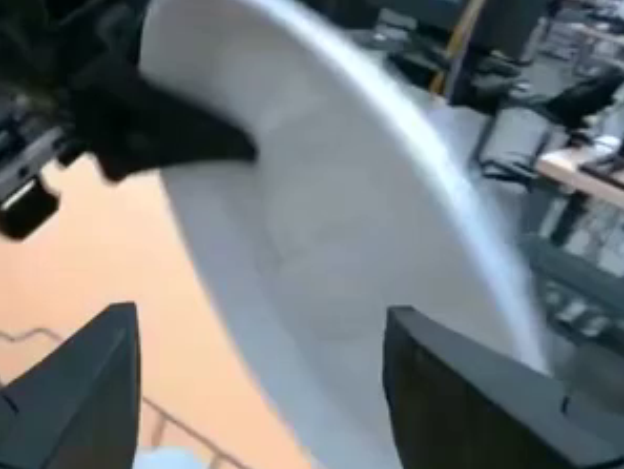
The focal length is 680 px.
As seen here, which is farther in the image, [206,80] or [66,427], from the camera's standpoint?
[206,80]

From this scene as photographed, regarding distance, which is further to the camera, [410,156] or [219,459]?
[219,459]

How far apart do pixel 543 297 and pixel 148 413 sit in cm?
209.7

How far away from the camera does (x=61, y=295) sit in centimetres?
102.7

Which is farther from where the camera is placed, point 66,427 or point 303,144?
point 303,144

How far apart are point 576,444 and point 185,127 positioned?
0.789 ft

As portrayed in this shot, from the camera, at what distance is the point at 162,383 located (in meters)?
0.92

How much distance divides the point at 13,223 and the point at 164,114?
0.295 feet

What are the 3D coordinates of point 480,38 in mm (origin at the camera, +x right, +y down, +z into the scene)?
(613, -732, 2653)

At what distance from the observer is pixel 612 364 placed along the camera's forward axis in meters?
2.51

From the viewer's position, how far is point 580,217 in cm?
275.6

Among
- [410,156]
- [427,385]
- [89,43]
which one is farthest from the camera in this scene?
[89,43]

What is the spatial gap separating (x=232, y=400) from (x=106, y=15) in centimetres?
69.5

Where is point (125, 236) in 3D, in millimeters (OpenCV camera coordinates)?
(-352, 4, 1242)

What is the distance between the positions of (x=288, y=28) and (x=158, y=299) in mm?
916

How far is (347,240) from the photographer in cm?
25.5

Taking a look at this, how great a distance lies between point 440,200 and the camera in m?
0.21

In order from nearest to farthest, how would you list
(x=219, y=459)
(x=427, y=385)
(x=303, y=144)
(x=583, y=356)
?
1. (x=427, y=385)
2. (x=303, y=144)
3. (x=219, y=459)
4. (x=583, y=356)

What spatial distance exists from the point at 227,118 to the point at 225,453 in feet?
2.06

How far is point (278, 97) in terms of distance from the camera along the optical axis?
9.77 inches

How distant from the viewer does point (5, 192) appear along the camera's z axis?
0.29 meters

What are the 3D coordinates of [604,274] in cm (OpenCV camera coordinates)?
(95.8, 13.2, 244.8)

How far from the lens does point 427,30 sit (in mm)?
2776
